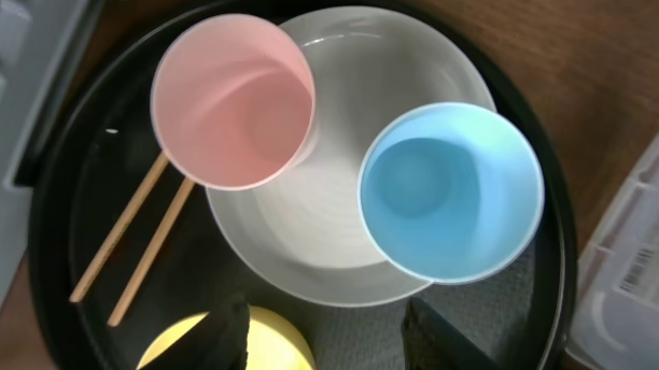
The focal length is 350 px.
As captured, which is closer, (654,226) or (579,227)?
(654,226)

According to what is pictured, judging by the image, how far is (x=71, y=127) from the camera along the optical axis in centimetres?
23.9

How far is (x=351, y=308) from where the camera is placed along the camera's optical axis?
24.4 centimetres

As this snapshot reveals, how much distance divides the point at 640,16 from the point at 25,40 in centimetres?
37.6

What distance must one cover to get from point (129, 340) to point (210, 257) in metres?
0.091

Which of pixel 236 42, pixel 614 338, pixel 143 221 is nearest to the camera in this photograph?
pixel 236 42

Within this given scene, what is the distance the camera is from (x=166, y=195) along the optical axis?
0.250 m

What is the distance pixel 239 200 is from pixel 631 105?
26.4 cm

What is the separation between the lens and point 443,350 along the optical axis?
0.065 metres

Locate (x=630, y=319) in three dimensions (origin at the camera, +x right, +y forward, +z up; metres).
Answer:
(0.160, 0.187, -0.072)

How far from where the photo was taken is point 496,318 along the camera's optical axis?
9.25 inches

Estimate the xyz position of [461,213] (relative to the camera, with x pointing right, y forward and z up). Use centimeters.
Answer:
(7.8, 20.9, -1.7)

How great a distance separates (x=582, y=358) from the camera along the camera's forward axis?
220 mm

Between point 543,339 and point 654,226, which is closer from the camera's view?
point 654,226

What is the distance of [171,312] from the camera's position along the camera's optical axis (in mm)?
254

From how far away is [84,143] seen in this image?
249 millimetres

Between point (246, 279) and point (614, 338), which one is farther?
point (246, 279)

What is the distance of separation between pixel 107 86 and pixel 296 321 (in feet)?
0.695

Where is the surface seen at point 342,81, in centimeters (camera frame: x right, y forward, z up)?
(0.9, 23.5, 7.0)

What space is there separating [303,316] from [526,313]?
15.0cm

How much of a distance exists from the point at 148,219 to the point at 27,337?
5.59 inches

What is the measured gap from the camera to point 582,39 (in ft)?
0.751

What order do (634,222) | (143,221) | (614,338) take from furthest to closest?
(143,221) > (634,222) > (614,338)
